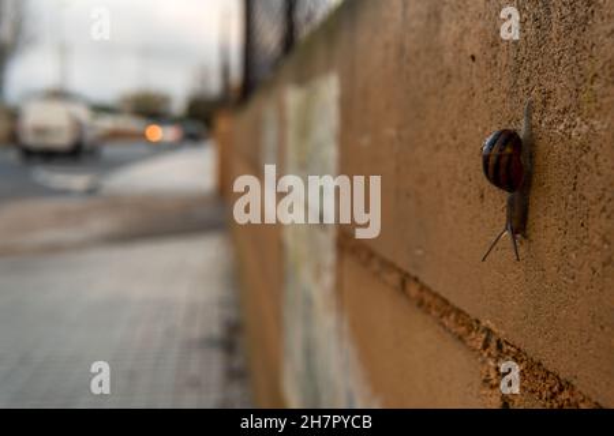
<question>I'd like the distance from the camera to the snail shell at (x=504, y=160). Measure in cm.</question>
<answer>About 34.2 centimeters</answer>
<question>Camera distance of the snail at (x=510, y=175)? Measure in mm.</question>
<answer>About 344 millimeters</answer>
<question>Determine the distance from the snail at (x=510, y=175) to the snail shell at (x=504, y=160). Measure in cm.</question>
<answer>About 0.5 centimeters</answer>
